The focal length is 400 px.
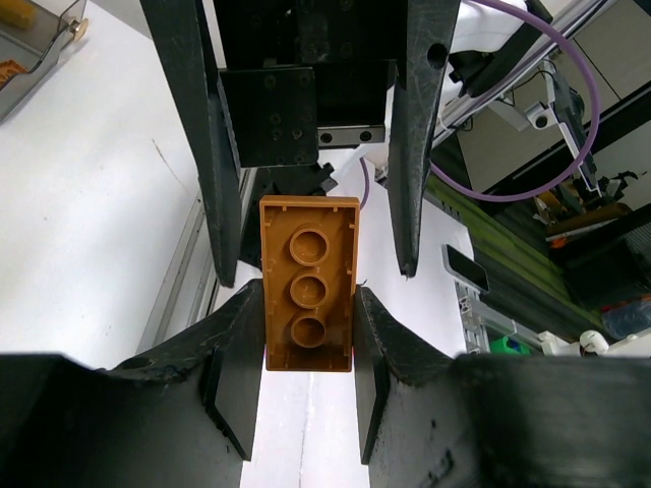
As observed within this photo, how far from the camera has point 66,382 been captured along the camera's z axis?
0.039m

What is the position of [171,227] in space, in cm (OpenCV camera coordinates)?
(-19.8, -2.6, 51.2)

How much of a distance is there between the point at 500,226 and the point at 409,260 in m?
3.745

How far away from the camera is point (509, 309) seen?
2.839 metres

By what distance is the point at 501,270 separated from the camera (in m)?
3.095

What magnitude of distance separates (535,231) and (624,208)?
0.764 meters

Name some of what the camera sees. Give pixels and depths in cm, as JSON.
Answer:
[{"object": "lego", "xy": [307, 286], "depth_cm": 13.7}]

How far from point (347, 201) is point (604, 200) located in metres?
4.611

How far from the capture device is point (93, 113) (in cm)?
52.2

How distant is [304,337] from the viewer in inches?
5.54

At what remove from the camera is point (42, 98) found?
1.600ft

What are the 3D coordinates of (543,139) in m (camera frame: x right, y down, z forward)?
(1.723, -0.852, 3.127)

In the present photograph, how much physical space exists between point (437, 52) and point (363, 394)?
0.119m

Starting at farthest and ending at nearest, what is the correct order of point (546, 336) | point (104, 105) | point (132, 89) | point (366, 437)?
1. point (546, 336)
2. point (132, 89)
3. point (104, 105)
4. point (366, 437)

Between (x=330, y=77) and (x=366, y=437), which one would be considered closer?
(x=366, y=437)

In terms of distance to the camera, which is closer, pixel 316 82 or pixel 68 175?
pixel 316 82

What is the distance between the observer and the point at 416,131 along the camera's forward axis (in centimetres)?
14.3

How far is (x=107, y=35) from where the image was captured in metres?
0.606
